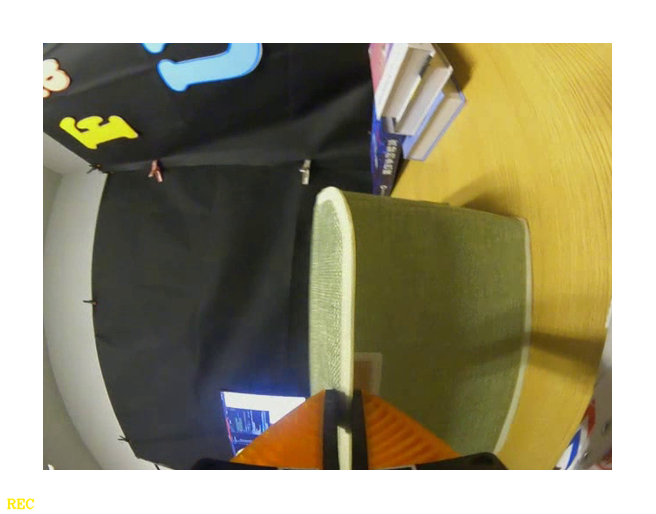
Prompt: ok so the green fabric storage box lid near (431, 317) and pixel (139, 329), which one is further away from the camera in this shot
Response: Pixel (139, 329)

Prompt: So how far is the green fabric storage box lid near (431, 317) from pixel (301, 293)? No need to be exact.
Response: ~0.94m

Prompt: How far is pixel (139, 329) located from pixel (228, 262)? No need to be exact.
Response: ~0.58m

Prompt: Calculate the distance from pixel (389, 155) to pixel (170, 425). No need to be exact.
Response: ~1.54m

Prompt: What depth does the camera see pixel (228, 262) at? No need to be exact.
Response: ~1.10m

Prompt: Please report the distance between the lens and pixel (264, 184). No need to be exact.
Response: ~1.12m

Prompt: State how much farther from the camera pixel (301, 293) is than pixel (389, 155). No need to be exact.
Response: ~0.62m

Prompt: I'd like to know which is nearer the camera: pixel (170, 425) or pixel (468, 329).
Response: Pixel (468, 329)

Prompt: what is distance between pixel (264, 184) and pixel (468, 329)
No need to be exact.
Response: ~1.08m

